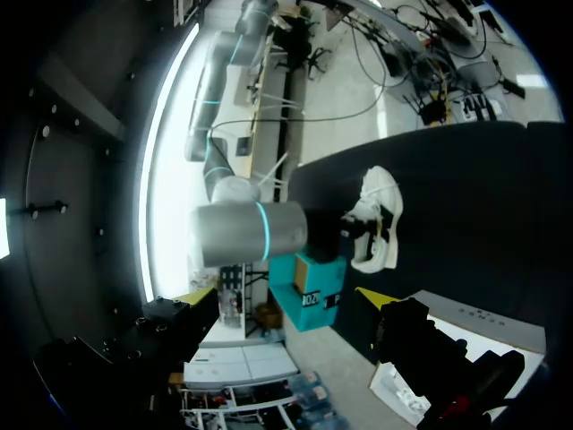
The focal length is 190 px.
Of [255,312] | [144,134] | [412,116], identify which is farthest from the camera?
[255,312]

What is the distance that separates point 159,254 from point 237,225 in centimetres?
352.8

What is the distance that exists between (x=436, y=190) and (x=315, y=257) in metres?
0.325

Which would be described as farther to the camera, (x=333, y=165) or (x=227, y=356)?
(x=227, y=356)

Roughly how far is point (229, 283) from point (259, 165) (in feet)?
7.167

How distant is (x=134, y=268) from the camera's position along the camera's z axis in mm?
2435

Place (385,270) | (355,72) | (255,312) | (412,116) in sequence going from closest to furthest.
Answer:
(385,270) < (412,116) < (355,72) < (255,312)

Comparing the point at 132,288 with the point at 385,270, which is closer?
the point at 385,270

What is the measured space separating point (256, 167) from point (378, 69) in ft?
8.625

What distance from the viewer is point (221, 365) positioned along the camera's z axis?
2.297m

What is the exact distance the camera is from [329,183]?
2.483ft

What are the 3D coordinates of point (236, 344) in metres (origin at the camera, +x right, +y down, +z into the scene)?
(-0.944, 2.303, 2.878)

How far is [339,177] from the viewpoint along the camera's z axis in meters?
0.697

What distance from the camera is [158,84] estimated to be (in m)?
2.138

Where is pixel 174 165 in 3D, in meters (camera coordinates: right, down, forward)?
(-1.986, -0.966, 2.782)

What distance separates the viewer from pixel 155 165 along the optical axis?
8.712 feet

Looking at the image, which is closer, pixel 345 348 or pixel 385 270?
pixel 385 270

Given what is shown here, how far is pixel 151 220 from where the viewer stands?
275.6cm

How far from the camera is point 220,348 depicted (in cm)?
274.1

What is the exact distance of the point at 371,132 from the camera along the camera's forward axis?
147.9 centimetres

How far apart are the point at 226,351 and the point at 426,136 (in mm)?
3752

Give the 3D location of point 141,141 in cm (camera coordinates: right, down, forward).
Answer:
(-235.3, -126.0, 215.9)

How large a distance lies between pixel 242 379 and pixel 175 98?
4990 mm
